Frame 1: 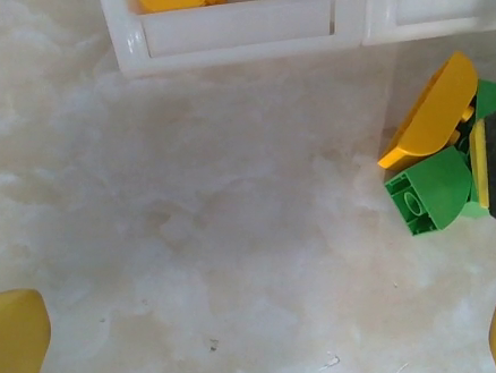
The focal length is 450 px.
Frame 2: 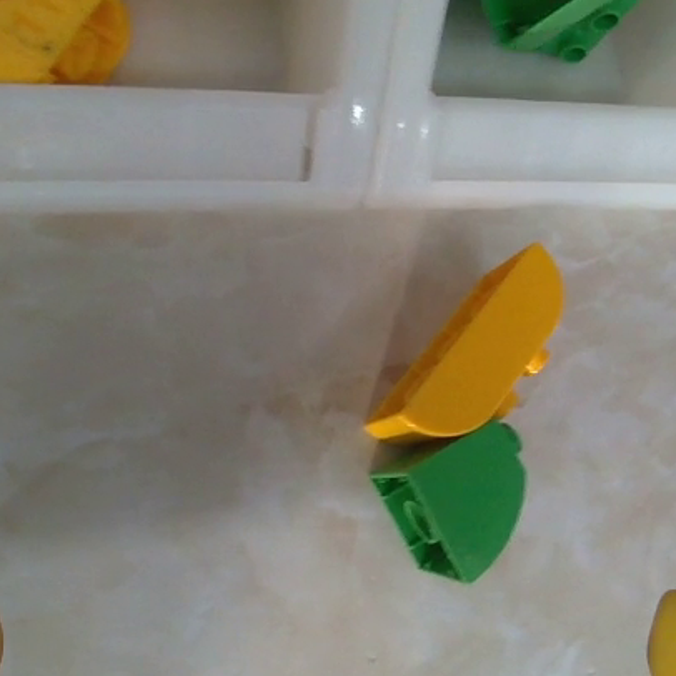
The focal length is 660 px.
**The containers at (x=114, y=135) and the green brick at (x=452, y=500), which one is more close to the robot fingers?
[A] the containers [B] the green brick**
B

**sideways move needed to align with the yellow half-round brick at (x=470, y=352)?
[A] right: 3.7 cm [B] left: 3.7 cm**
A

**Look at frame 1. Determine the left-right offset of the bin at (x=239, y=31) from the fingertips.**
Left: 1.4 cm.

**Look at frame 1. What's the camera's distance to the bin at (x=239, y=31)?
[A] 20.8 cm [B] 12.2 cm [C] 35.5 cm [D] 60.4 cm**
A

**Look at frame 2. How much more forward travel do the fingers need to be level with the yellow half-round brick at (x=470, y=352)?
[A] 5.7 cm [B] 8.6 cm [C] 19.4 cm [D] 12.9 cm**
B

